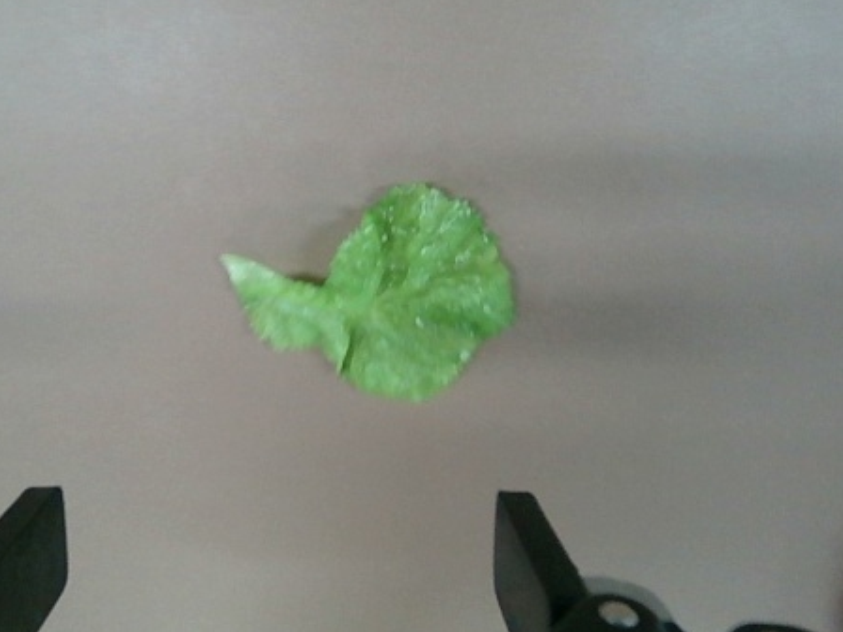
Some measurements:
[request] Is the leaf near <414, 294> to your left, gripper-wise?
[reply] no
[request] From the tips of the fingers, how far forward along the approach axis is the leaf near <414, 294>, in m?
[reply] 0.266
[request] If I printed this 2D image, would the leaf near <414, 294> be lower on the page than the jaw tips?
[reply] no
